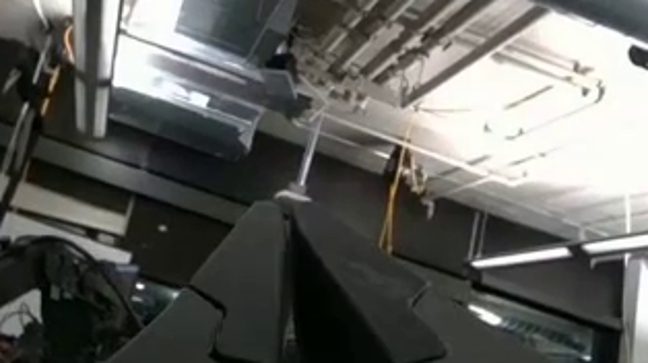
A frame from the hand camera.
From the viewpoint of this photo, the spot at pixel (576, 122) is 3.87 m away.
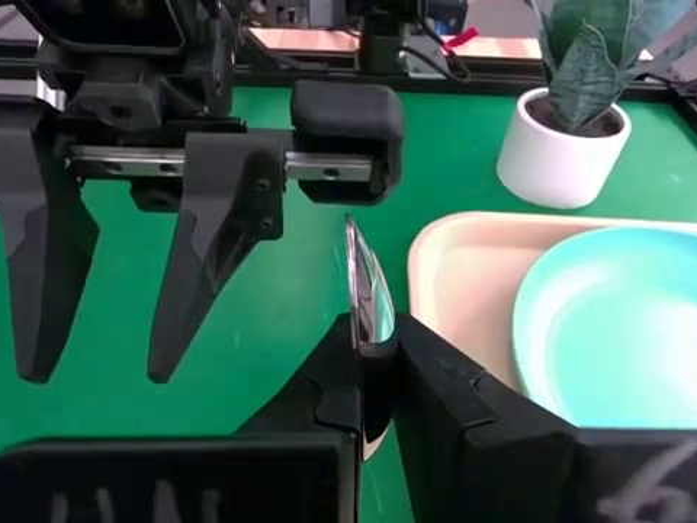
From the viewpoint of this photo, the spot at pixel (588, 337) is 0.33 m away.
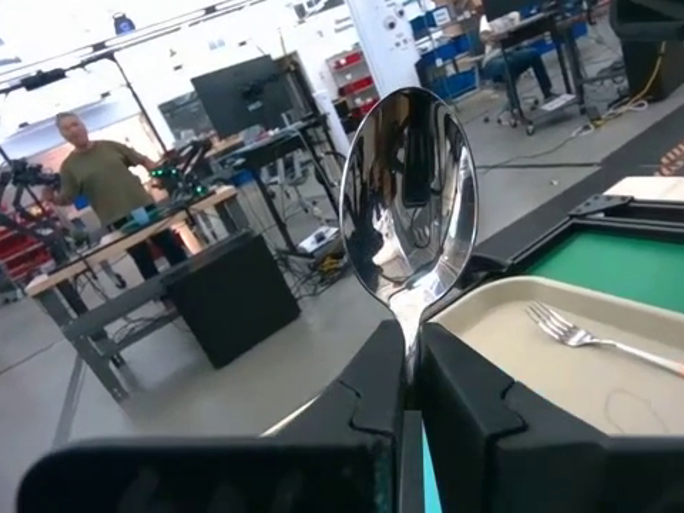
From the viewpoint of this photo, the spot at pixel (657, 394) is 0.33 m away.
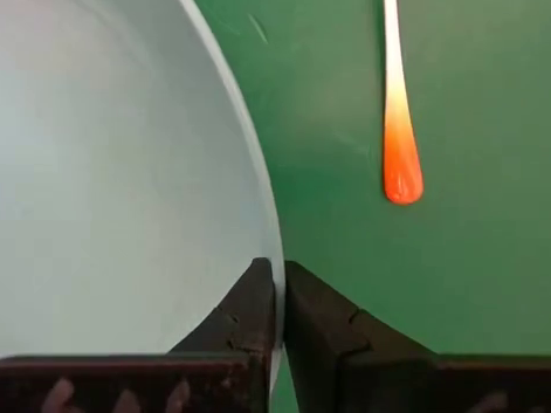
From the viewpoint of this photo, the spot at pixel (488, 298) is 0.21 m away.
